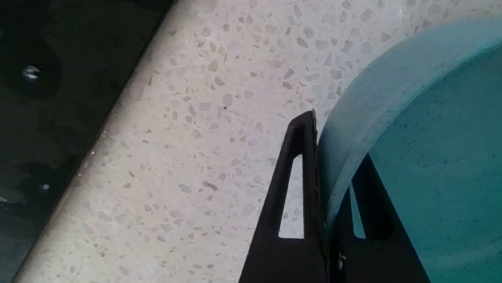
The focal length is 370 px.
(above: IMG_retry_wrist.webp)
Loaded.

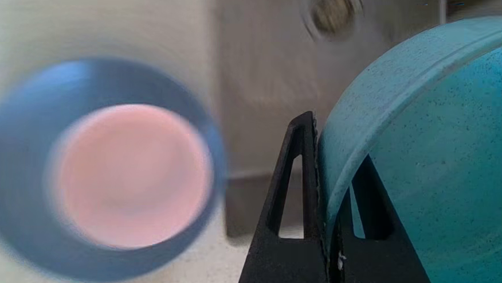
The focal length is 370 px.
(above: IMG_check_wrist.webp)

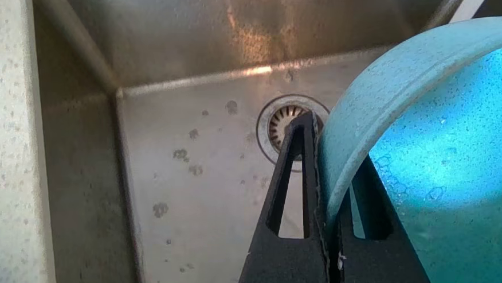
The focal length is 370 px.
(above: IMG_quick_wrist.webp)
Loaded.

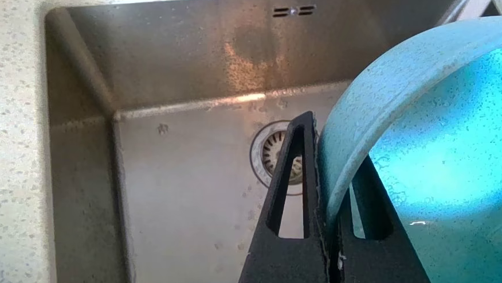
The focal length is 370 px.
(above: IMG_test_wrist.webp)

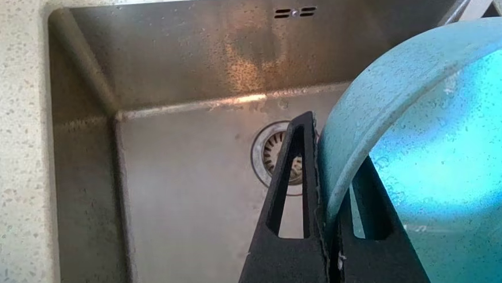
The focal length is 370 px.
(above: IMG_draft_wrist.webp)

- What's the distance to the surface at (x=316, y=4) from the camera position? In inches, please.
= 16.7
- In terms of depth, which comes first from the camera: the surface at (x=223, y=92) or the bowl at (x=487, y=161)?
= bowl at (x=487, y=161)
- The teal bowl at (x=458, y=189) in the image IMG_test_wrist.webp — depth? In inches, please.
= 6.3
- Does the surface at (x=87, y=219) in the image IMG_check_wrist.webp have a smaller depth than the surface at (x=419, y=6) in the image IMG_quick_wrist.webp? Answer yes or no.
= Yes.
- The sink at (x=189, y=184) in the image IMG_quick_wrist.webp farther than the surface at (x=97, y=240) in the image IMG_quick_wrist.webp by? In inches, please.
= 5.8
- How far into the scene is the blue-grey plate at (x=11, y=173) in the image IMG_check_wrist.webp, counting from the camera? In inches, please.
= 13.0
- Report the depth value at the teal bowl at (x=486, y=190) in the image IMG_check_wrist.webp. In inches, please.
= 6.3
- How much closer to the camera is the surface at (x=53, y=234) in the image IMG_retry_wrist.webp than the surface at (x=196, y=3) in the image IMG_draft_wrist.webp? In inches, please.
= 8.8
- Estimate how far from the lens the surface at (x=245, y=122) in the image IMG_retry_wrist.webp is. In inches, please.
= 5.7
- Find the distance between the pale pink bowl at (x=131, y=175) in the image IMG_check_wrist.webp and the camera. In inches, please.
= 13.5
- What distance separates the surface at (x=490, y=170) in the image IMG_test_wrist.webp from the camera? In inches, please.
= 6.1
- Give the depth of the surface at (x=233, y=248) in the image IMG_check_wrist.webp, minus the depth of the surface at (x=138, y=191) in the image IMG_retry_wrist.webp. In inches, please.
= 10.1
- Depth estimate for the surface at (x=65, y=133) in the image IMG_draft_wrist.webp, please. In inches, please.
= 13.3
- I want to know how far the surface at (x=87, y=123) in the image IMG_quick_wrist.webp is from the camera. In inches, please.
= 15.8
